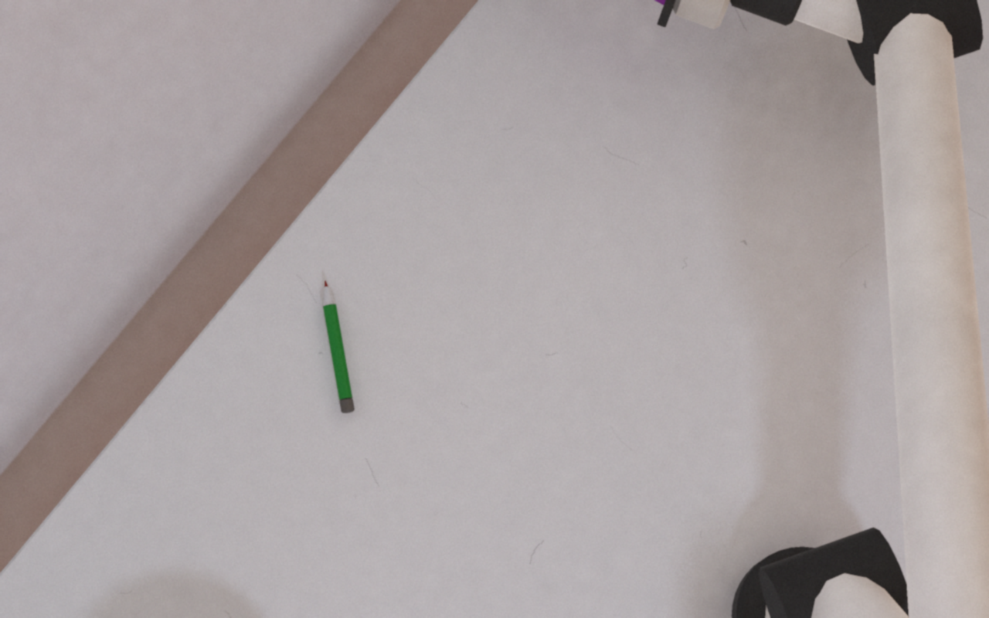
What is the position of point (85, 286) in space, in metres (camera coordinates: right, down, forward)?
(-0.248, -0.013, 1.372)

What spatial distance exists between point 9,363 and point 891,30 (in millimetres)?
575

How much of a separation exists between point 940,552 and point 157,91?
0.484 m

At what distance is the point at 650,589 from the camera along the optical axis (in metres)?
1.451

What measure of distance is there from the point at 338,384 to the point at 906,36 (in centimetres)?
42.2

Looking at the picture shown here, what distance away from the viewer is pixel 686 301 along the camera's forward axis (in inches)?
58.53

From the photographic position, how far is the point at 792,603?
125.7cm

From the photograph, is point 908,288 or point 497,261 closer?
point 908,288

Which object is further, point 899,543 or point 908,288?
point 899,543

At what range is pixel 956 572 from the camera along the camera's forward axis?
1134mm

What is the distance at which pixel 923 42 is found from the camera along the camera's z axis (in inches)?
54.79

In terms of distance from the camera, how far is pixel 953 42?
1.420 metres

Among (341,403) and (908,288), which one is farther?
(341,403)

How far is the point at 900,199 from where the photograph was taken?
1314 mm

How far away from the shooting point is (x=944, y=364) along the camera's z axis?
122.3 centimetres

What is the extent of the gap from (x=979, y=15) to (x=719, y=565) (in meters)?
0.384

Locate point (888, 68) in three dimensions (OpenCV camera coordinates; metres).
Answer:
(0.242, -0.147, 1.389)

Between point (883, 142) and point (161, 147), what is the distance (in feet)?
1.407

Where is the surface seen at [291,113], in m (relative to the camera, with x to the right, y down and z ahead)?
(-0.135, -0.131, 1.515)

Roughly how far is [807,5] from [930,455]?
36.0 centimetres

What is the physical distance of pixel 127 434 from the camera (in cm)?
146.6
